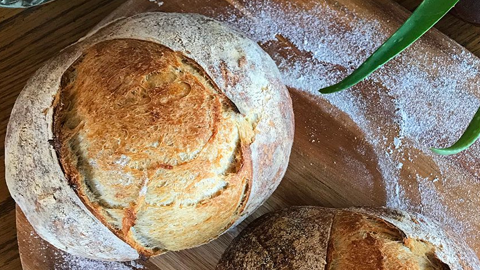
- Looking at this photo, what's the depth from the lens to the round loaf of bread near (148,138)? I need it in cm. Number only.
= 60.2
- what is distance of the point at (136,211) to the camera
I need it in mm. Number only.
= 613
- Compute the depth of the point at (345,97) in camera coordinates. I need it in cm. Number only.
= 74.5
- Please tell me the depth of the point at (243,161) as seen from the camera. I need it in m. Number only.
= 0.620
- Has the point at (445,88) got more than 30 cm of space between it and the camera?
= yes
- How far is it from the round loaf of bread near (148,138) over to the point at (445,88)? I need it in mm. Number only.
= 277
